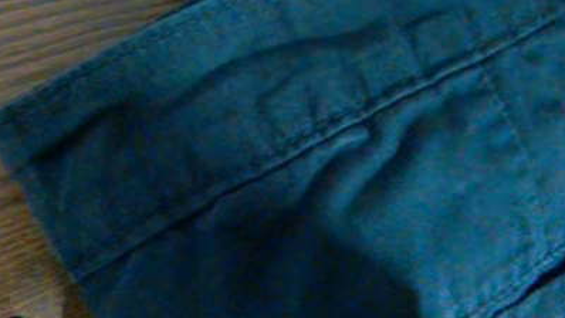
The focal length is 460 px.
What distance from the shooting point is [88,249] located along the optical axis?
0.087 m

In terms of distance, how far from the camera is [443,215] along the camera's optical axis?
0.107m

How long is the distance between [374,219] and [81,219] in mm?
61

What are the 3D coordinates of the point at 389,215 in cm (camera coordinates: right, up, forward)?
(2.3, -1.2, 10.2)

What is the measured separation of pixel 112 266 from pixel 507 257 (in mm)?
90

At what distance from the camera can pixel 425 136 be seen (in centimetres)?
10.9

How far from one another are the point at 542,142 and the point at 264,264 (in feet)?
0.253

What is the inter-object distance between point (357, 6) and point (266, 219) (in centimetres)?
5.4

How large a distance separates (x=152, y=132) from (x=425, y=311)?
70 millimetres

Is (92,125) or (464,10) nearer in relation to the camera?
(92,125)

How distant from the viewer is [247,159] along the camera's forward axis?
0.096 m

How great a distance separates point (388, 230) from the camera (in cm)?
10.1

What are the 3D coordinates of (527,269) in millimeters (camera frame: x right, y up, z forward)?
(58, -26, 116)

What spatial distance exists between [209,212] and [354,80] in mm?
44

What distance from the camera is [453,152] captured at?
11.0 cm

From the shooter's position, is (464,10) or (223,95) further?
(464,10)

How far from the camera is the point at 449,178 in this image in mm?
109

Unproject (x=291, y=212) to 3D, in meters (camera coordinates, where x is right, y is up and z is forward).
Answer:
(0.002, -0.011, 0.098)

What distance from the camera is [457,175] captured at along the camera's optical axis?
110mm

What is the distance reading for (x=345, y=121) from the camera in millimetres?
103
